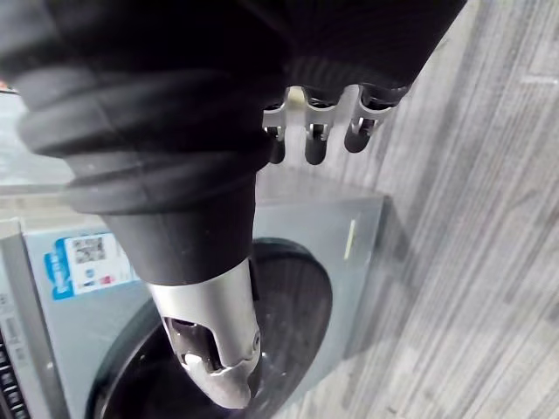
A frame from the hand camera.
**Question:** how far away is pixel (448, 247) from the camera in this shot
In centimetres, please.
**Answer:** 55.1cm

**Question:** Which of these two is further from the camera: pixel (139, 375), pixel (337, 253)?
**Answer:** pixel (337, 253)

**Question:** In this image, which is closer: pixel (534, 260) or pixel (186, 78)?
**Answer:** pixel (186, 78)

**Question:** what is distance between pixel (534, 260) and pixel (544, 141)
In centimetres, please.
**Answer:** 20.1cm

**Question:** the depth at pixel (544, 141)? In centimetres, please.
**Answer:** 42.4cm

